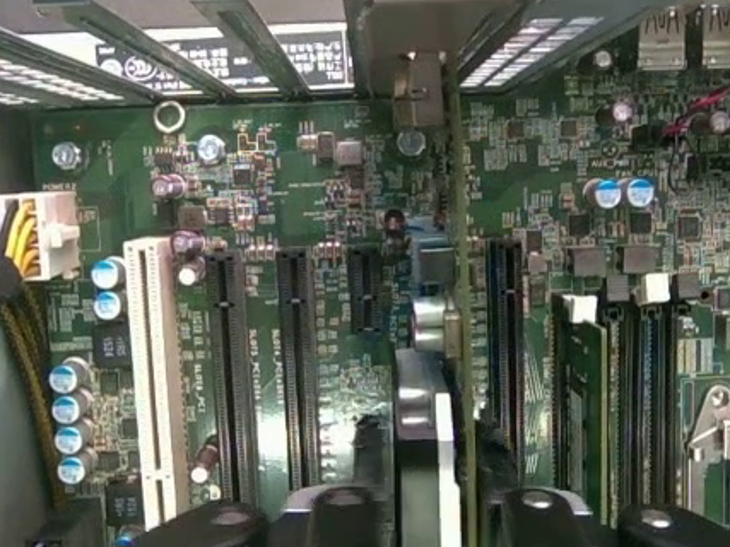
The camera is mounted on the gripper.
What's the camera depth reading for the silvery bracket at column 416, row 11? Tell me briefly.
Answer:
It's about 9.2 centimetres away.
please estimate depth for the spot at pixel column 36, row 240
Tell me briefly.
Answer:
Approximately 17.6 centimetres.
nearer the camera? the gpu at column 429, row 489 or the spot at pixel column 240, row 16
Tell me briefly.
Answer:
The spot at pixel column 240, row 16, by the look of it.
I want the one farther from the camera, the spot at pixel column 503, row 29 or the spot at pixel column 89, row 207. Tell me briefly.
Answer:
The spot at pixel column 89, row 207.
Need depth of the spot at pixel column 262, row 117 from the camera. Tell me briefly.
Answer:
Roughly 19.5 centimetres from the viewpoint.
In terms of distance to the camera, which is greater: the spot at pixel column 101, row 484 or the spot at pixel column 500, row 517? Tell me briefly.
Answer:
The spot at pixel column 101, row 484, by depth.
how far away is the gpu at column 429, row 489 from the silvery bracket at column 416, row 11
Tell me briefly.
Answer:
That's roughly 8.7 centimetres.
